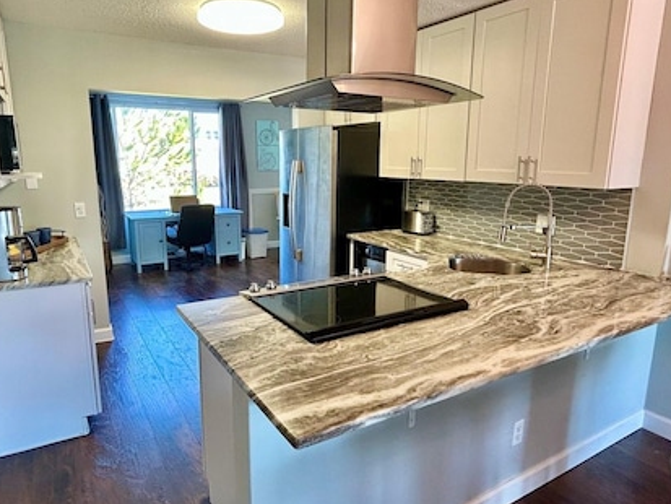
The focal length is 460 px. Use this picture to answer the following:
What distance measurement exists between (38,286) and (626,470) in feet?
9.67

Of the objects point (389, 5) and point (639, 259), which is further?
point (639, 259)

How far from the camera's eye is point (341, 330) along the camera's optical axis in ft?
4.89

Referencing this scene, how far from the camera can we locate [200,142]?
675 centimetres

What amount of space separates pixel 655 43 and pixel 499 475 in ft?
6.87

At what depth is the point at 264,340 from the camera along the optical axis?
1.43m

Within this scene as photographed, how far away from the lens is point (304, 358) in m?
1.31

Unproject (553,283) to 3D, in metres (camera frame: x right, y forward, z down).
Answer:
(1.00, 2.19, 0.15)

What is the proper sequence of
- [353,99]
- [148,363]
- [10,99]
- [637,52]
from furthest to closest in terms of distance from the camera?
1. [148,363]
2. [10,99]
3. [637,52]
4. [353,99]

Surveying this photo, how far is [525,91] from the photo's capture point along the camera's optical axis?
246 centimetres

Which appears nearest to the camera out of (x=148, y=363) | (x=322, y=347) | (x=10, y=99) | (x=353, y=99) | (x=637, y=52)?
(x=322, y=347)

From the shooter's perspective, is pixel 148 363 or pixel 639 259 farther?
pixel 148 363

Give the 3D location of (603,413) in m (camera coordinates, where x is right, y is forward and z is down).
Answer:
(1.33, 2.37, 0.81)

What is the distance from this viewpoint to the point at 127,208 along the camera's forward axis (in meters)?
6.45

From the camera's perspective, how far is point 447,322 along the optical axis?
5.36 feet

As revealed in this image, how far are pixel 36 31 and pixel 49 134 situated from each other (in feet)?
2.23

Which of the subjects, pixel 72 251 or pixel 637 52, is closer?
pixel 637 52

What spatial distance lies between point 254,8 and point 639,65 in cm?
193

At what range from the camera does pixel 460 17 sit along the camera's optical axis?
2.78 meters

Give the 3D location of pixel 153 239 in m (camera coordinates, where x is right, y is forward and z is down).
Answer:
(-2.40, 5.91, -0.16)

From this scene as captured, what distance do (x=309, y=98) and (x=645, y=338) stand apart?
213 cm

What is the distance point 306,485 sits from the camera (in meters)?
1.39

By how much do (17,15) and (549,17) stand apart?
3131mm
